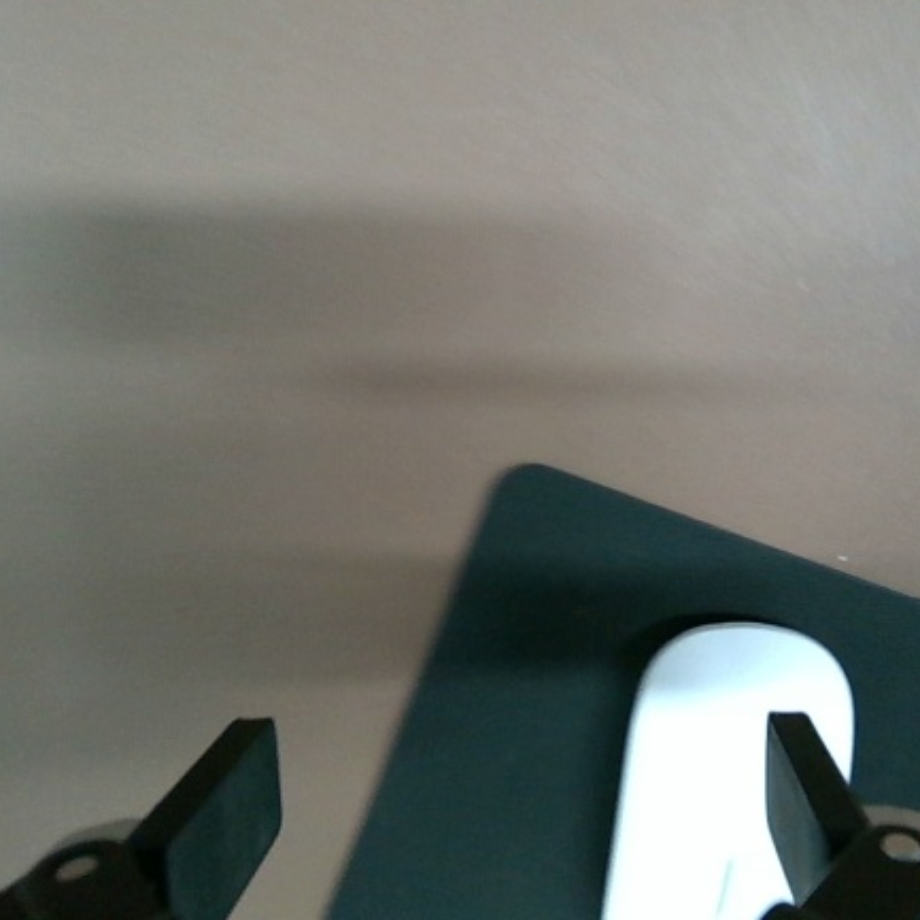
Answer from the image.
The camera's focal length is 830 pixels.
Q1. What is the full left/right, up/down, forward/back move of the jaws toward the mouse at (723, 740)?
a) right 1.9 in / down 1.0 in / forward 1.9 in
b) left 1.9 in / up 1.0 in / forward 1.9 in
c) left 1.9 in / down 1.0 in / forward 1.9 in
d) right 1.9 in / up 1.0 in / forward 1.9 in
A1. a

